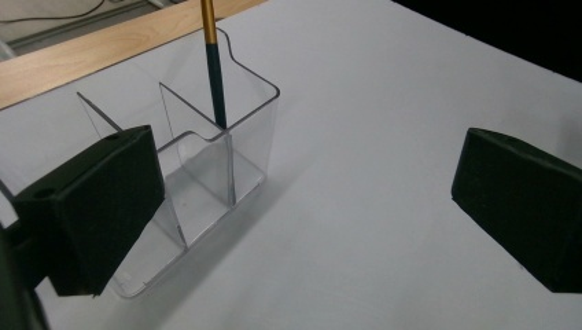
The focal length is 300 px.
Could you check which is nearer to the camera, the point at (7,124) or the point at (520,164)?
The point at (520,164)
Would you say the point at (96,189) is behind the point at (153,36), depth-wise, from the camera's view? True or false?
False
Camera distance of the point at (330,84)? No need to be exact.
330 mm
